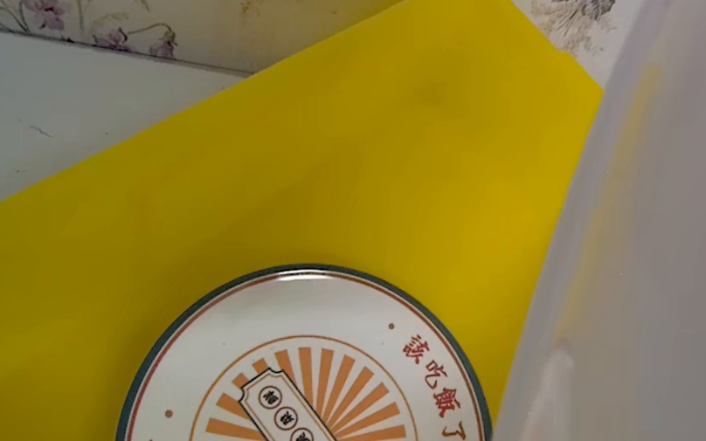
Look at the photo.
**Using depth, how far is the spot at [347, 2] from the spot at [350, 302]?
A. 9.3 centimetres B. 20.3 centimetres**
B. 20.3 centimetres

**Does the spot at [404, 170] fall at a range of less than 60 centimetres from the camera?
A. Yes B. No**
A. Yes

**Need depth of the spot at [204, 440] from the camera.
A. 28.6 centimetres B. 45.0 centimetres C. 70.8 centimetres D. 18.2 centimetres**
A. 28.6 centimetres

